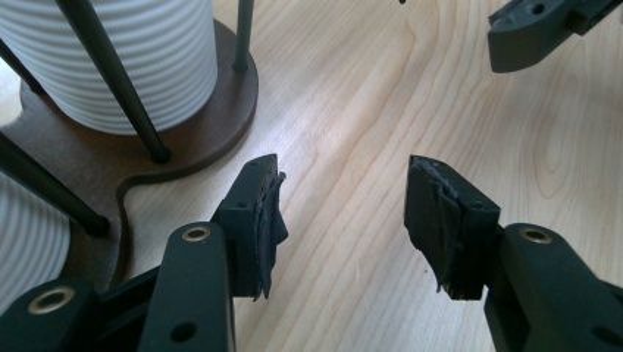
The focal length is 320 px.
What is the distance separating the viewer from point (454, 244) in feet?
0.24

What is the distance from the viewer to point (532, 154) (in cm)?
20.6

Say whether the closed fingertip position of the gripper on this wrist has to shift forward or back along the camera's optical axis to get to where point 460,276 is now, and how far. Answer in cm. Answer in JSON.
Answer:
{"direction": "back", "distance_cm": 3.7}

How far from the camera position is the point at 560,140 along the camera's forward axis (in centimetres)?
21.7

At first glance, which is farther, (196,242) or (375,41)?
(375,41)

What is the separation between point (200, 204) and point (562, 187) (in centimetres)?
21.6

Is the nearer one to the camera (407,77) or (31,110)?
(31,110)

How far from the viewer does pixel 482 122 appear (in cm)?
20.9

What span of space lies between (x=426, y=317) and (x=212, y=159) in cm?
12.4

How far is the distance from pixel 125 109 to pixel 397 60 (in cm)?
17.5

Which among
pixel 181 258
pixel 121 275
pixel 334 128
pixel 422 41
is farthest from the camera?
pixel 422 41

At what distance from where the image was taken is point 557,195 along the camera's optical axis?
7.68 inches

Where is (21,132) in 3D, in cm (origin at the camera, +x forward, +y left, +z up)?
(13.3, 12.1, 1.8)

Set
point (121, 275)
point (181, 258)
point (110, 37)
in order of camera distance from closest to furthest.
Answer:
point (181, 258) → point (110, 37) → point (121, 275)

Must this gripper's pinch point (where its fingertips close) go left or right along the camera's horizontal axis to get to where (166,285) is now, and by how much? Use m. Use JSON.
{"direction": "left", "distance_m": 0.036}

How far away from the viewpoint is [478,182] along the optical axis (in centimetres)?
18.7

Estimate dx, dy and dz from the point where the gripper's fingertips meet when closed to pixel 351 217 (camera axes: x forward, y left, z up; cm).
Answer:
(4.8, -1.0, -1.5)

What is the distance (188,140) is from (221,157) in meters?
0.02

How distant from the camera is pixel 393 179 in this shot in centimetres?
17.6

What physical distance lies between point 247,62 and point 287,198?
0.08m

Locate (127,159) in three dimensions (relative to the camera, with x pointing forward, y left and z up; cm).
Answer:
(13.7, 7.9, 0.7)

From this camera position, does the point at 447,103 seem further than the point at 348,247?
Yes

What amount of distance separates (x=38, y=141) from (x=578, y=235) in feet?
0.92

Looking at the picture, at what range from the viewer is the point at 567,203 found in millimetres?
194

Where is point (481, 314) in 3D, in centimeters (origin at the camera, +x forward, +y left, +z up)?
(15.2, -8.3, -6.7)

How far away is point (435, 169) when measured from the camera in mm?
88

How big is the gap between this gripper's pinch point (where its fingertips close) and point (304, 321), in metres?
0.06
